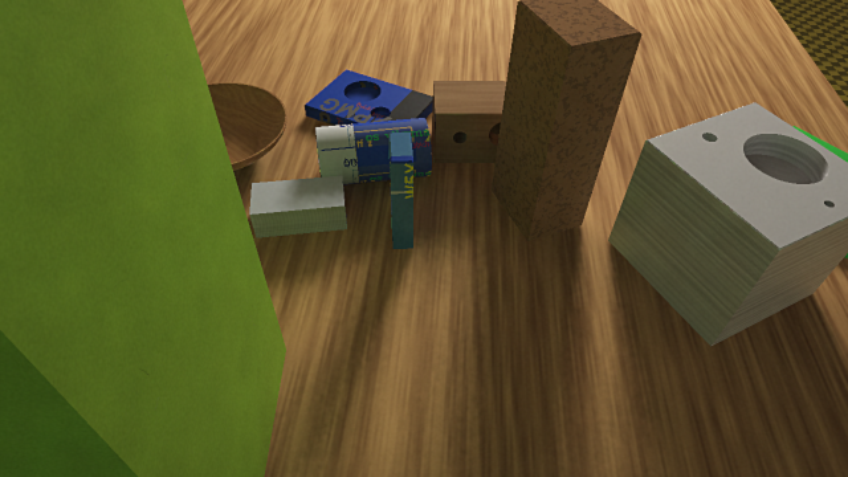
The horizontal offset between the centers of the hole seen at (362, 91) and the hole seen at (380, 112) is 2.7 centimeters.
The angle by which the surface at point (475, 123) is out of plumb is 0°.
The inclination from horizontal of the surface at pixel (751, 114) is 0°.
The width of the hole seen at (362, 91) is 2.5 centimeters.
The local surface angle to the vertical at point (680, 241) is 0°.
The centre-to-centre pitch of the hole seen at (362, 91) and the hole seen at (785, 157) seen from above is 23.7 centimeters.
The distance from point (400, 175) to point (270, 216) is 7.6 centimeters.
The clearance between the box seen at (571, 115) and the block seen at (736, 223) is 1.6 centimeters.
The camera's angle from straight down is 43°.
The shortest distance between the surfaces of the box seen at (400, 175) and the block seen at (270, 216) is 2.4 centimeters.
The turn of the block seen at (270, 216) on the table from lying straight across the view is 9°.
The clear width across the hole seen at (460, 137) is 0.8 centimeters.
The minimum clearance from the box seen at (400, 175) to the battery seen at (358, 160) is 2.2 centimeters.
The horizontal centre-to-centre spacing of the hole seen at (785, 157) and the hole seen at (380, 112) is 21.3 centimeters.
